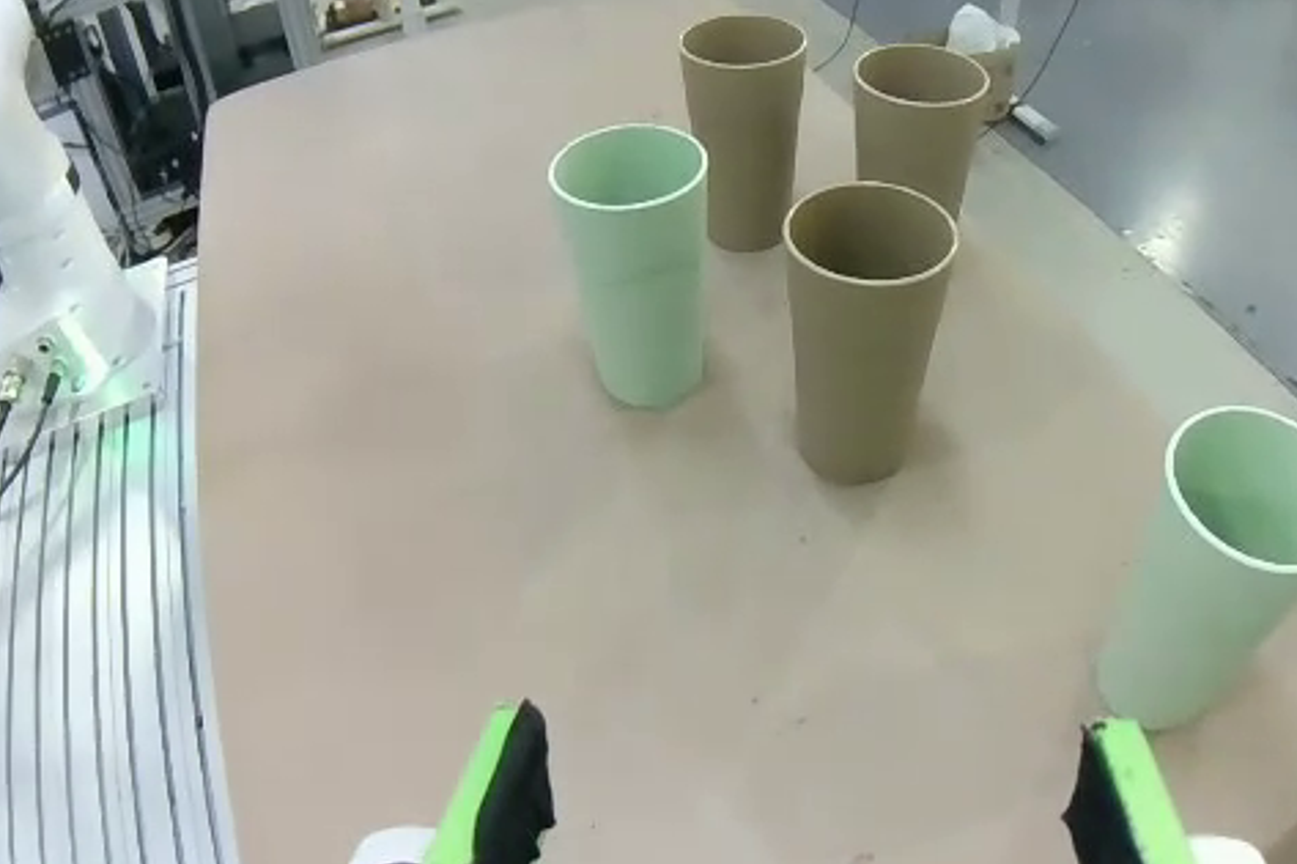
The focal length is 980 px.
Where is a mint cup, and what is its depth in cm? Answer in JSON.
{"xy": [629, 250], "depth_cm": 52.0}
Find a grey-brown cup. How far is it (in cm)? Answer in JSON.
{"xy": [867, 245], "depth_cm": 53.0}
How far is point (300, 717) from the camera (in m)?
0.471
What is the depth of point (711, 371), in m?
0.642
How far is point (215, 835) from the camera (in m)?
0.556
